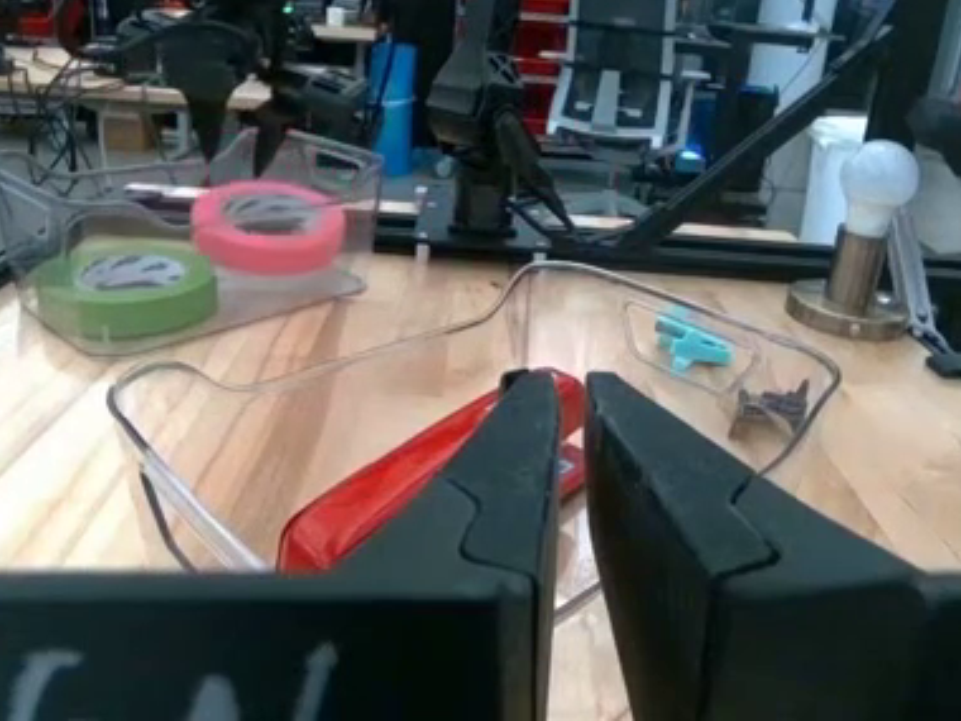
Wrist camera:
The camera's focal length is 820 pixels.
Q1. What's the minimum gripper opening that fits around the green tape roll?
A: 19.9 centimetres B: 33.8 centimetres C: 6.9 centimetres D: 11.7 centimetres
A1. C

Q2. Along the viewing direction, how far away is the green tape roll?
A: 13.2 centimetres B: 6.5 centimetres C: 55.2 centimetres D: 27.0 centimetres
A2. C

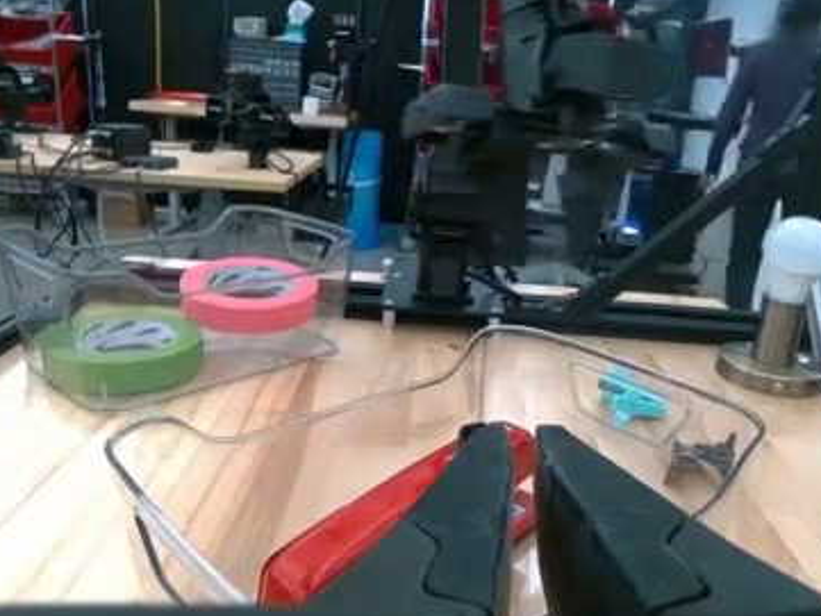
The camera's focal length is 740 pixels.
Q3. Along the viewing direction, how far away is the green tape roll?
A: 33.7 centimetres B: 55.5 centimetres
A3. B

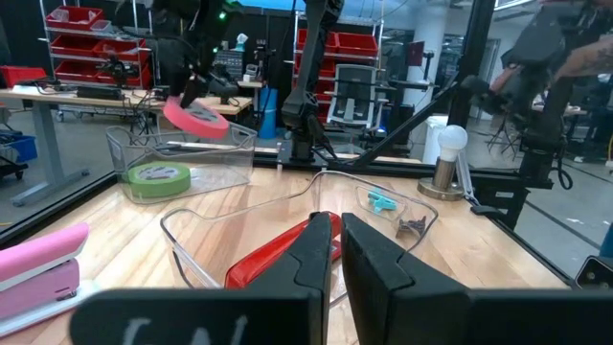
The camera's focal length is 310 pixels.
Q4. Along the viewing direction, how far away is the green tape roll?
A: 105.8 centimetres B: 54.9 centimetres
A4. B

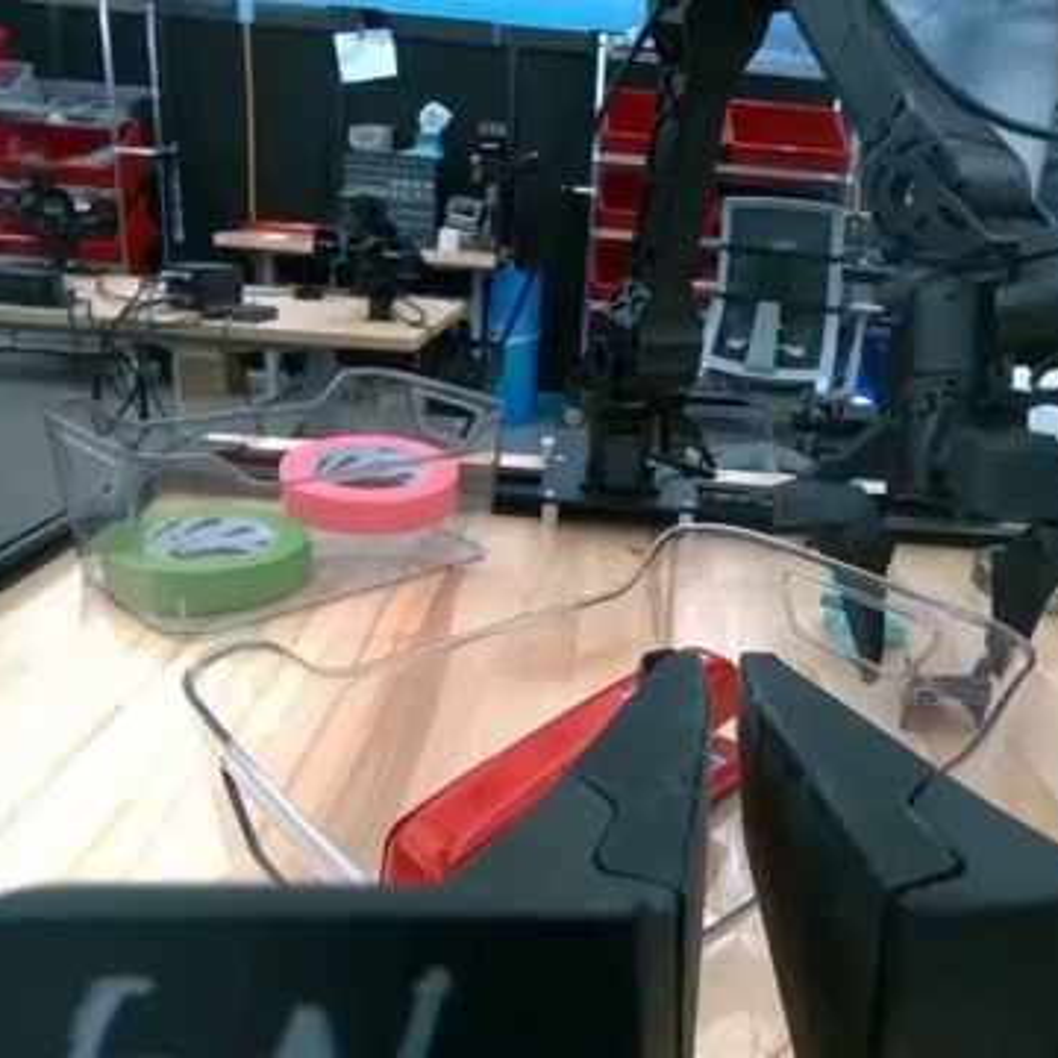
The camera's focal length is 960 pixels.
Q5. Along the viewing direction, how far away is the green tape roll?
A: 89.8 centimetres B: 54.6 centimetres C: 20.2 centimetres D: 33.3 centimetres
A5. B

